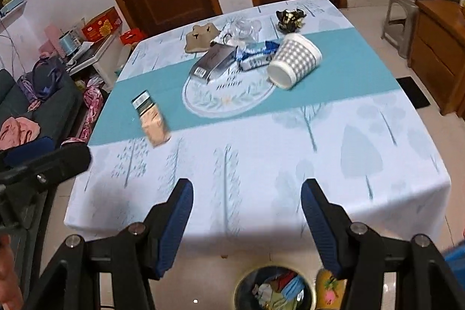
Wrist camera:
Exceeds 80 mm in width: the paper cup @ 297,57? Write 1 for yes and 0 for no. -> 0
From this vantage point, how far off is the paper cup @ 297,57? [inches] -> 14.5
